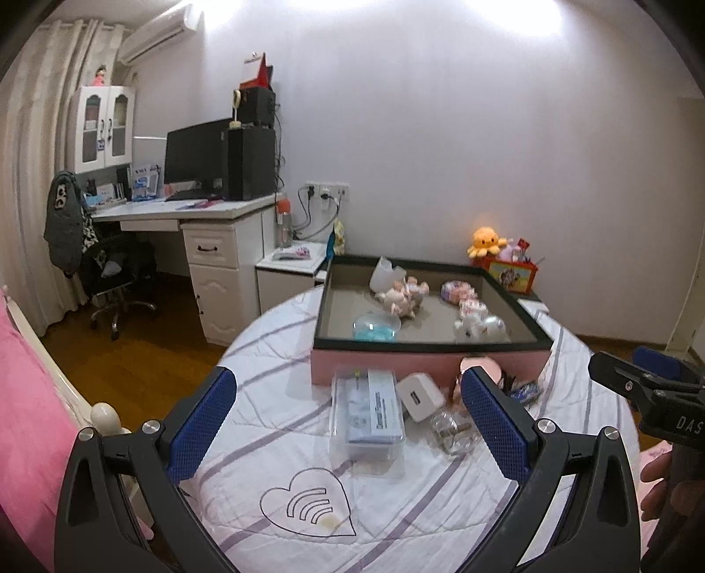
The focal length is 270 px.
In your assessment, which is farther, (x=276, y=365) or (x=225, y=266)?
(x=225, y=266)

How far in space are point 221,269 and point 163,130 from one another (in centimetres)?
136.8

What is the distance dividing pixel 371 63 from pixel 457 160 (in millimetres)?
705

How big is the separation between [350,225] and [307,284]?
1.484 feet

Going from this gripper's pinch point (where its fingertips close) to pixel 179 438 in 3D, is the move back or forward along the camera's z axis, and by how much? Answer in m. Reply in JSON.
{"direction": "back", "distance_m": 0.072}

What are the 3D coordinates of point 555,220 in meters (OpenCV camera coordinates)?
(1.230, -0.409, 1.205)

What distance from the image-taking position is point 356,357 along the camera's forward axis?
253mm

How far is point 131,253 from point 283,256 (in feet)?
3.440

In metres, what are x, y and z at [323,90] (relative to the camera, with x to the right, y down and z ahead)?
(-0.122, -1.077, 1.173)

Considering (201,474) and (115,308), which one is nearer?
(201,474)

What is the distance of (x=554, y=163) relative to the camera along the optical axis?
106.8cm

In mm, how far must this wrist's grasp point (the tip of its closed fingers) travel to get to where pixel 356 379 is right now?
119

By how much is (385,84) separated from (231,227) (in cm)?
105.9

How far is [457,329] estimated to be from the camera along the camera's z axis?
12.84 inches

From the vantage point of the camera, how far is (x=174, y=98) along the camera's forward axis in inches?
50.40

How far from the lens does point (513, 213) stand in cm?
126.0

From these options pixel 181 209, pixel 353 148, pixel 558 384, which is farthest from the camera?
pixel 353 148

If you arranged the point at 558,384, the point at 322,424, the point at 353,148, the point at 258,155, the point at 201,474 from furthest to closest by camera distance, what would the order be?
1. the point at 353,148
2. the point at 258,155
3. the point at 558,384
4. the point at 322,424
5. the point at 201,474

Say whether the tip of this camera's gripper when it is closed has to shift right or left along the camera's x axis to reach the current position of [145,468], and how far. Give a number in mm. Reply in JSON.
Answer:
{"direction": "left", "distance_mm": 50}

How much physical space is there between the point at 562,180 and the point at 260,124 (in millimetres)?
1672

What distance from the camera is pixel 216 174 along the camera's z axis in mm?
1316

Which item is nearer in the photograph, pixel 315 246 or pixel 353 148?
pixel 353 148

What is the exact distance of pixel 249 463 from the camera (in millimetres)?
175

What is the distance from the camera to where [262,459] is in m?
0.181

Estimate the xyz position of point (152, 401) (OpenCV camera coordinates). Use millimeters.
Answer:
(-880, 506, 925)

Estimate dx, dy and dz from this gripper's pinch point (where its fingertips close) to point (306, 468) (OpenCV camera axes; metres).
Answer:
(-0.031, 0.105, 0.048)

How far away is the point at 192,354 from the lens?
1.247m
